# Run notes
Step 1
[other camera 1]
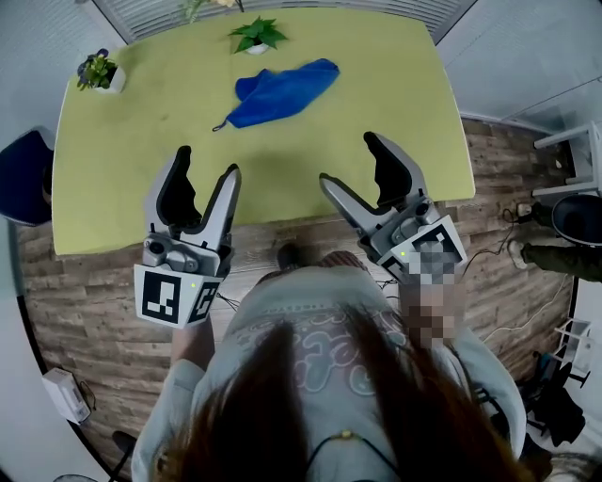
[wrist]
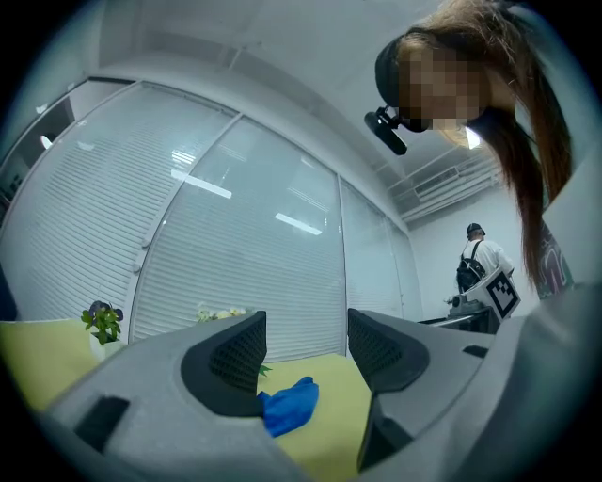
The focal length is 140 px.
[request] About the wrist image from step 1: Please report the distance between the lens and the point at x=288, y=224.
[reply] about 82.5 centimeters
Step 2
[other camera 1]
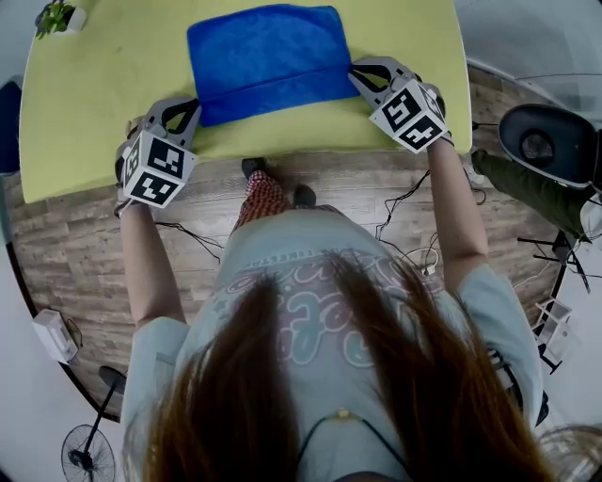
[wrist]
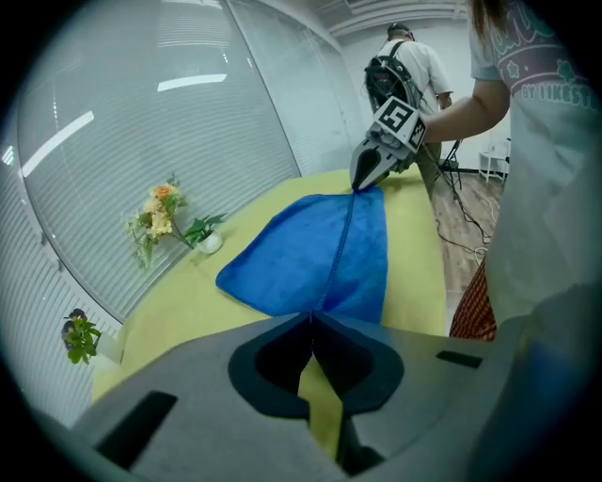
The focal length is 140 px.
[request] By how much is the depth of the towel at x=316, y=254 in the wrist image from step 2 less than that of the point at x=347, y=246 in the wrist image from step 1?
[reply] 91.6 centimeters
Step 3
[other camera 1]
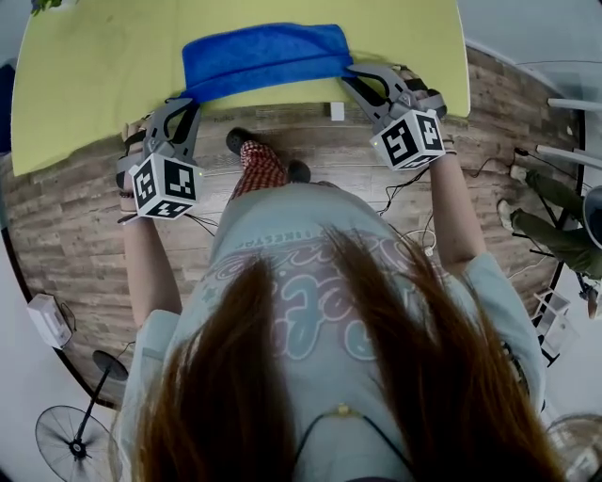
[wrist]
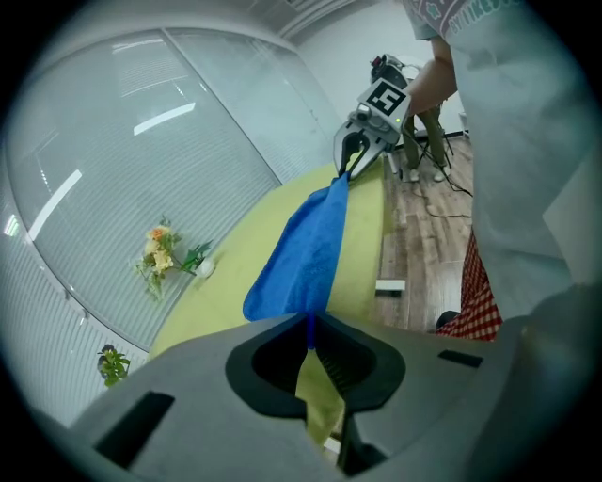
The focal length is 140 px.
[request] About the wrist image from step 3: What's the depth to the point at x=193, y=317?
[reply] about 25.3 centimeters
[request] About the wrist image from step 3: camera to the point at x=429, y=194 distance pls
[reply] about 110.3 centimeters
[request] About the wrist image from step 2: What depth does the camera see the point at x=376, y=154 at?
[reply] about 25.6 centimeters
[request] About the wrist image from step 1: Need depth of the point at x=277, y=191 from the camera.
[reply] about 85.7 centimeters
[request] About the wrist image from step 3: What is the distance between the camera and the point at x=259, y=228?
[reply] about 40.3 centimeters
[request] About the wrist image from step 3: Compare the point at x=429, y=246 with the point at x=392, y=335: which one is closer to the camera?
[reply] the point at x=392, y=335
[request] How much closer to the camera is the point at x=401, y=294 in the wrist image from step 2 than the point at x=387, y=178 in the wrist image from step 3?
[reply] 156.3 centimeters
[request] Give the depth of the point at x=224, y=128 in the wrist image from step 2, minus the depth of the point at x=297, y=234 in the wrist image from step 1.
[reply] -39.7 centimeters
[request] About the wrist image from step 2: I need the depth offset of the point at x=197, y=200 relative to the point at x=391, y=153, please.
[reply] about 20.5 centimeters
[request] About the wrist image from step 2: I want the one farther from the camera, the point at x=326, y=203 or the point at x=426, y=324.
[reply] the point at x=326, y=203
